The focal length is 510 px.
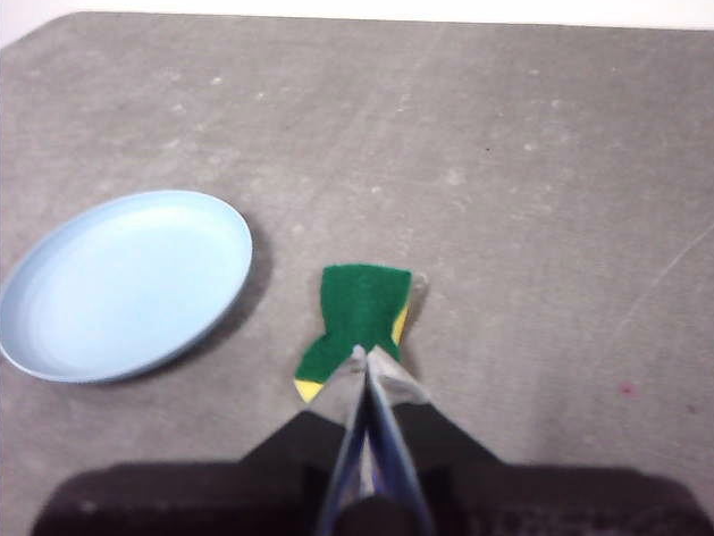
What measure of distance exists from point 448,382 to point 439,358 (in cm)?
2.0

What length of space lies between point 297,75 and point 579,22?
1.237ft

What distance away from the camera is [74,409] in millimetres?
369

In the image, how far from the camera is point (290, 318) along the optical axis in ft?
1.314

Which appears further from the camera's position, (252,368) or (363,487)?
(252,368)

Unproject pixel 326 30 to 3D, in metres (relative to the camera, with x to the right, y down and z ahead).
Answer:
(-0.045, -0.351, 0.757)

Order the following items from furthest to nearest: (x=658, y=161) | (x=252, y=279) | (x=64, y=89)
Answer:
1. (x=64, y=89)
2. (x=658, y=161)
3. (x=252, y=279)

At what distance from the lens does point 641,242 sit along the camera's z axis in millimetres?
407

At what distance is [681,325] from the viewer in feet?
1.156

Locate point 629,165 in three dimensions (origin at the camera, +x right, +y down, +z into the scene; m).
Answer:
(0.253, -0.095, 0.471)

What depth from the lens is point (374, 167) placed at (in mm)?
518

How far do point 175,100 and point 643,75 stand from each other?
0.561 metres

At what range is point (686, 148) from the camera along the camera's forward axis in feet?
1.568

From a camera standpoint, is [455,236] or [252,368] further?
[455,236]

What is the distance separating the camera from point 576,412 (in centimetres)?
32.1

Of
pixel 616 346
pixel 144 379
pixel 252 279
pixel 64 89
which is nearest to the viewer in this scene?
pixel 616 346

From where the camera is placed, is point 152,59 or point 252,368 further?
point 152,59

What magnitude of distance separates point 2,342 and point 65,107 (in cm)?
42.0

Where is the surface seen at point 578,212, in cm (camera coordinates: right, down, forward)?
(19.1, -4.7, 43.8)

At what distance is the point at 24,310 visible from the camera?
41.7cm

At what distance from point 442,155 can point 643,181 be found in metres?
0.184

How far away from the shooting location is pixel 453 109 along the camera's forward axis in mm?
571

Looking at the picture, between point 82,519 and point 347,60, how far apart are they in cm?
69.7
